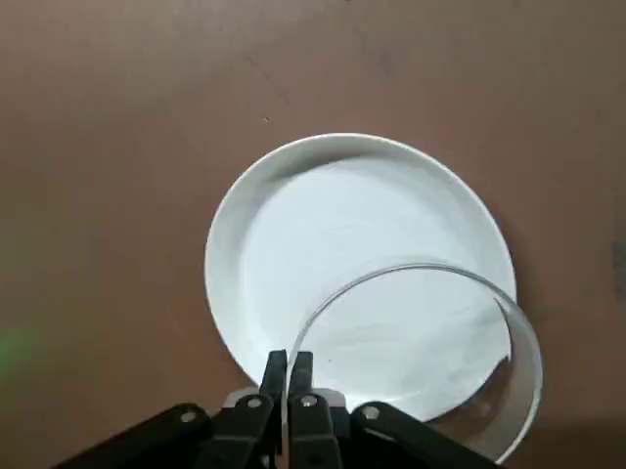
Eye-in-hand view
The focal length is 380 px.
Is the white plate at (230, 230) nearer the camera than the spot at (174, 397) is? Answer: yep
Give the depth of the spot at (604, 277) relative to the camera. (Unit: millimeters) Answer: 194 mm
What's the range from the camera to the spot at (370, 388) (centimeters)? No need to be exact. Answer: 25 cm
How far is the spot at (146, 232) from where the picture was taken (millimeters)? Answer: 287 mm
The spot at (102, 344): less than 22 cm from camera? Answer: nope
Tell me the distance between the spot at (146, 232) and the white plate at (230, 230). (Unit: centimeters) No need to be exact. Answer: 8 cm
